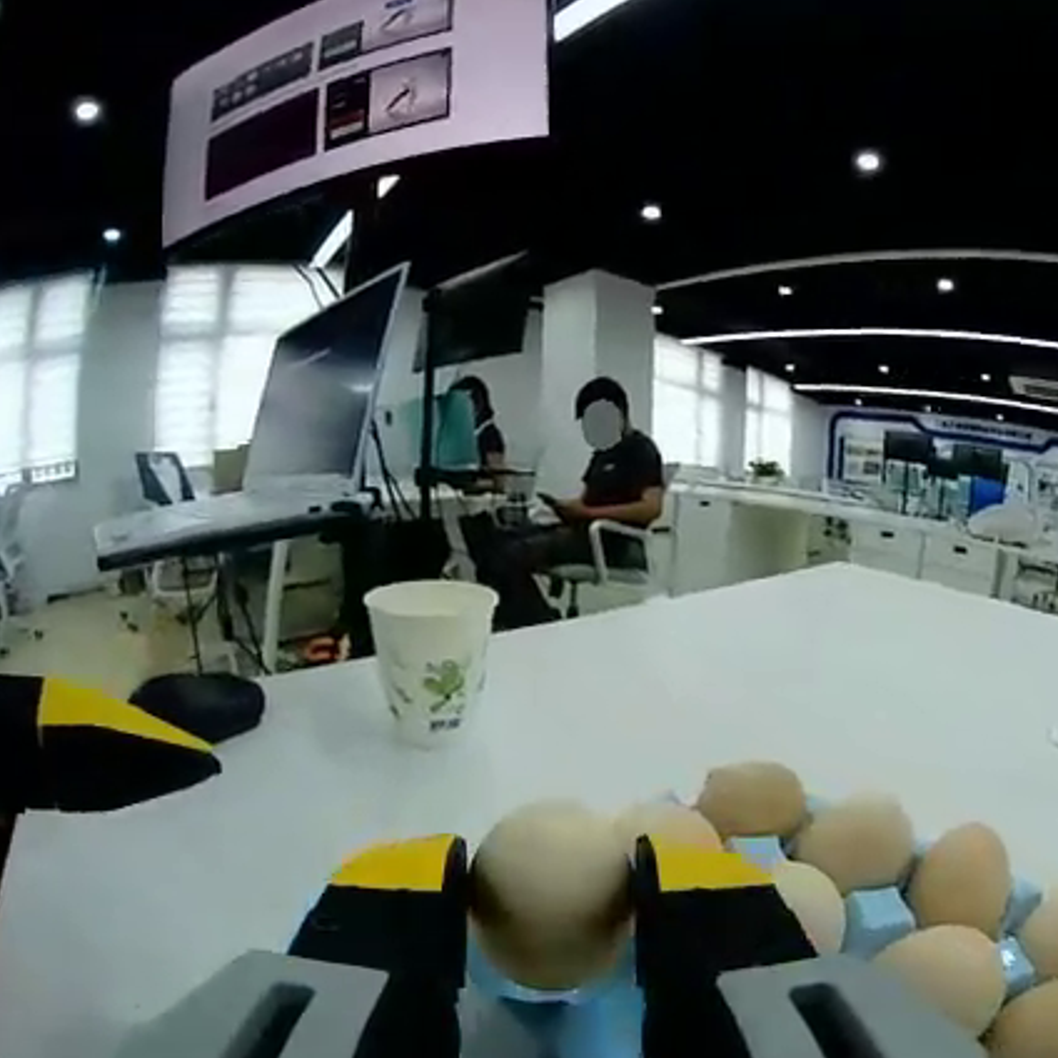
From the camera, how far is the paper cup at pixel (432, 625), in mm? It's roughly 253 mm from the lens.
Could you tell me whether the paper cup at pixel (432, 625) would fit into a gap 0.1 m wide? Yep
